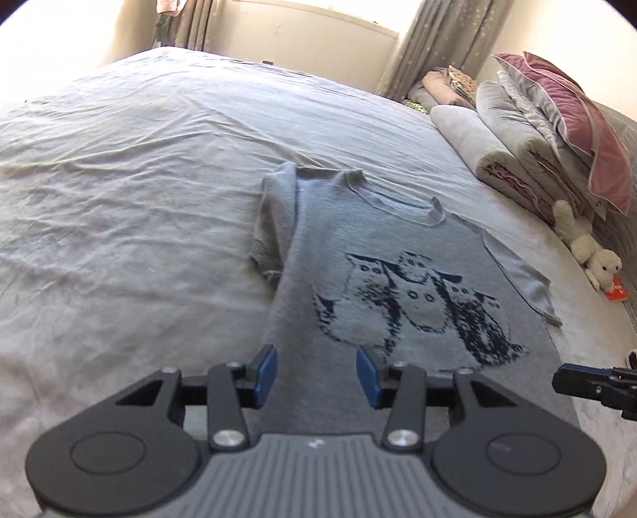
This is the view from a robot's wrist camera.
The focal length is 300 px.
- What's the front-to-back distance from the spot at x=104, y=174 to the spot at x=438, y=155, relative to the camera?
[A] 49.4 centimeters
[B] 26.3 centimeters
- A
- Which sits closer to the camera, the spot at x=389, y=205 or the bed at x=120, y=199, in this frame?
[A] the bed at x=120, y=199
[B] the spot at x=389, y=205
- A
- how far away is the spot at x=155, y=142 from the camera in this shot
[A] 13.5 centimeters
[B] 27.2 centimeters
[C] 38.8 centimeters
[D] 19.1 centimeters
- C
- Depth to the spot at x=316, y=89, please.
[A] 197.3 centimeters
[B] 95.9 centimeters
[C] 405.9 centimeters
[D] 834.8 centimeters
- B
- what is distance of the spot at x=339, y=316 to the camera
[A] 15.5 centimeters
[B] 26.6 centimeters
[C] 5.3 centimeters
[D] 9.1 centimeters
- B
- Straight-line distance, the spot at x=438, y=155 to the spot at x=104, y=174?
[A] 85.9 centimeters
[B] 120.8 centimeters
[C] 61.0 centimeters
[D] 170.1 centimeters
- A
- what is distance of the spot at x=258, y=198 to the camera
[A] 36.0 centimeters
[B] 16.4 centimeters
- A
